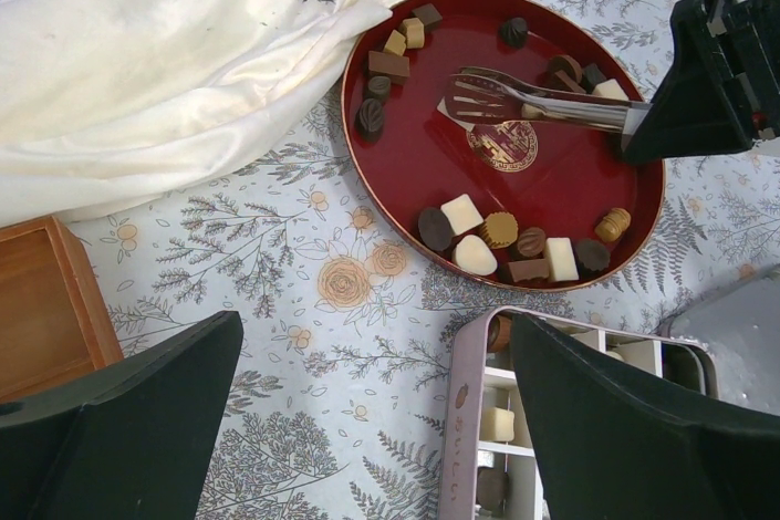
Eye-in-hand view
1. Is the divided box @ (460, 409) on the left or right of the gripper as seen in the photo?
right
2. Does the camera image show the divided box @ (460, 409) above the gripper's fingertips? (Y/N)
N
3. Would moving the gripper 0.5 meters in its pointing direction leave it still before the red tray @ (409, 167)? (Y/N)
N
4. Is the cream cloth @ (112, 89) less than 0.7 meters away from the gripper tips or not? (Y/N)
Y
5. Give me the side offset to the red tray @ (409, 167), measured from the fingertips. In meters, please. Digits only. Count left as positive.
-0.024
